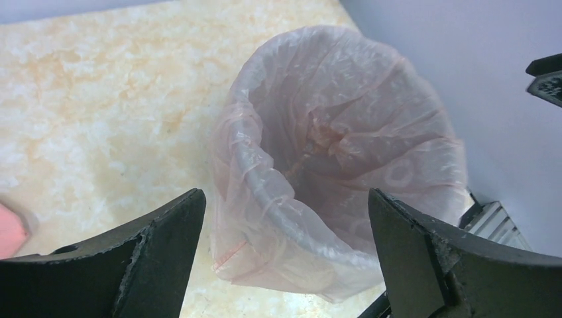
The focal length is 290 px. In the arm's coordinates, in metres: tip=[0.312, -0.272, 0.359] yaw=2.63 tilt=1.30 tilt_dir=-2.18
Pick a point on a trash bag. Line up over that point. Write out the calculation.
Trash bag: at (333, 130)
Spot straight below the gripper: (231, 238)
Offset right in the image ~ 0.144 m
Offset up in the image ~ 0.169 m
Image right, in the arm's axes = (cos(yaw), sin(yaw)) = (cos(2.63), sin(2.63)) = (-0.872, 0.490)
Image up, in the arm's axes = (-sin(yaw), cos(yaw)) = (-0.490, -0.872)
Move = offset right * image right + offset up * image up = 0.144 * (-0.872, 0.490) + 0.169 * (-0.490, -0.872) = (-0.208, -0.077) m
New position = tip + move = (0.312, -0.272) + (-0.208, -0.077) = (0.104, -0.349) m
Distance to move = sqrt((-0.208)**2 + (-0.077)**2) = 0.222 m
Already lined up (within 0.02 m)? 0.222 >= 0.02, so no
